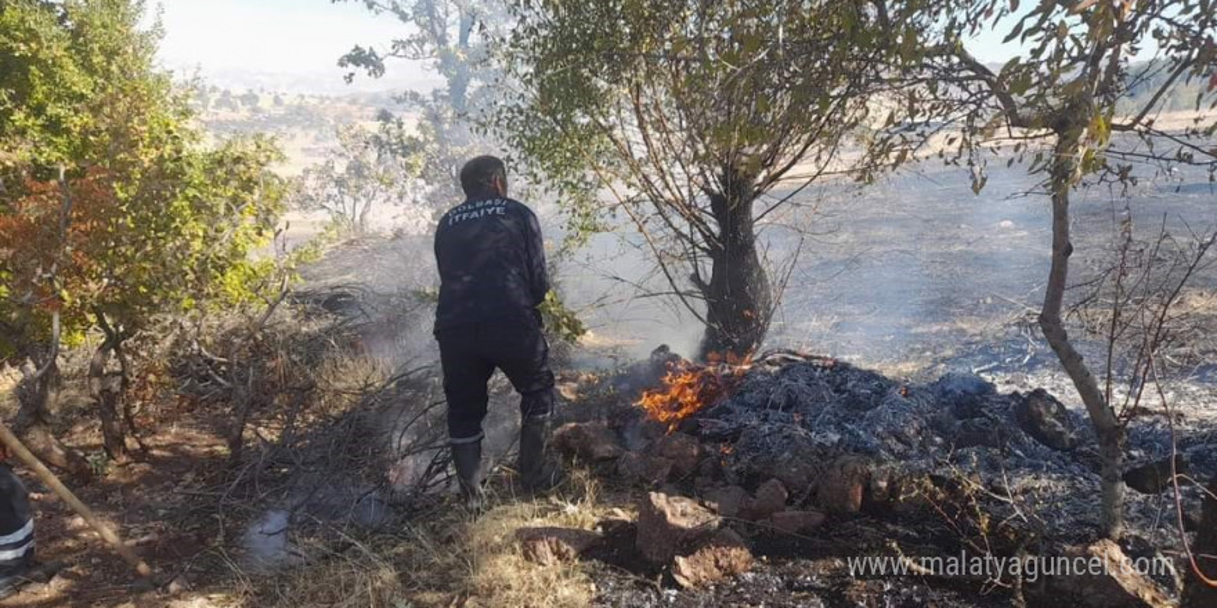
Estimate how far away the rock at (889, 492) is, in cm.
356.6
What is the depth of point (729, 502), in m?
3.621
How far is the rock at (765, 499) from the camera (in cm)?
354.9
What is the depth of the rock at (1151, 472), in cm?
349.2
